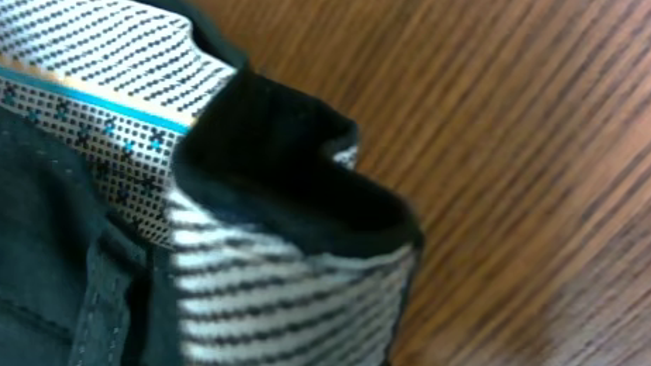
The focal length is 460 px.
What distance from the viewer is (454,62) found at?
8.2 centimetres

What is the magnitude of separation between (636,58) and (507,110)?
20mm

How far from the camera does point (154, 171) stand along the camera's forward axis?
0.313 feet

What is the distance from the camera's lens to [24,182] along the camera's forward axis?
0.104m

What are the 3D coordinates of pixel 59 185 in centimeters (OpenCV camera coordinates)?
(-6.0, 0.0, 10.1)

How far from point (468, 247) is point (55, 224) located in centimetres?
9.2

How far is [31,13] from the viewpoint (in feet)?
0.303

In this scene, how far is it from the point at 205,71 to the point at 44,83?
0.037 m

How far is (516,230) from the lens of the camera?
0.274 feet

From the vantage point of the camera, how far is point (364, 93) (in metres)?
0.087

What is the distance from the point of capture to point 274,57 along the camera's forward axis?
0.296 ft

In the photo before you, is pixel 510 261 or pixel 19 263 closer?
pixel 510 261

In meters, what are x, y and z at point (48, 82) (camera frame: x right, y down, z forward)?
(-0.059, -0.021, 0.096)

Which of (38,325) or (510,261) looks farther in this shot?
(38,325)

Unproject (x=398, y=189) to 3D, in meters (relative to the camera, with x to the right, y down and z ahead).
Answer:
(0.014, 0.001, 0.088)

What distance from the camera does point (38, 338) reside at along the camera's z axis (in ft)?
0.356

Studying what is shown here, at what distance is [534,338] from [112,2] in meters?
0.104

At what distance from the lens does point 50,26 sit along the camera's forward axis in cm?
9.2

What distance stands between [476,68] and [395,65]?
0.047ft

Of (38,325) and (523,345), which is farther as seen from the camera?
(38,325)

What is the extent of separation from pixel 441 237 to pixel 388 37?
0.126ft
